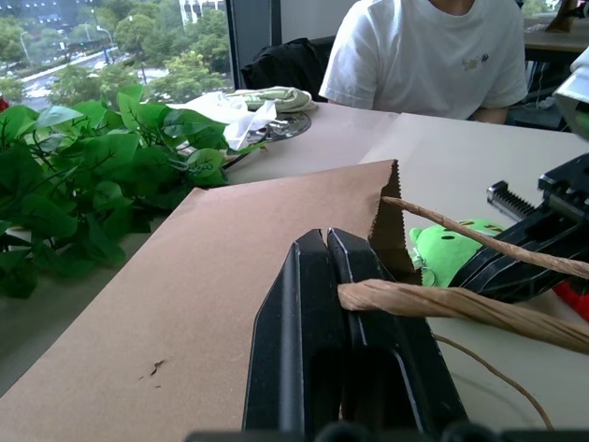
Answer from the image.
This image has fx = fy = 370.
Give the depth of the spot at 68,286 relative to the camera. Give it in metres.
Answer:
0.335 m
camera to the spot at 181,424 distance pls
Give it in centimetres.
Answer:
11.0 cm
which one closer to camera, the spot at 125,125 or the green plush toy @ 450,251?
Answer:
The green plush toy @ 450,251
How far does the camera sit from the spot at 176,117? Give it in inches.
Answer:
17.2 in
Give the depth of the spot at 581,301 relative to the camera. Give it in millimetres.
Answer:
227 mm
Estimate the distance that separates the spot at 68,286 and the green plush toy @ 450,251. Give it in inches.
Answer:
13.4 in
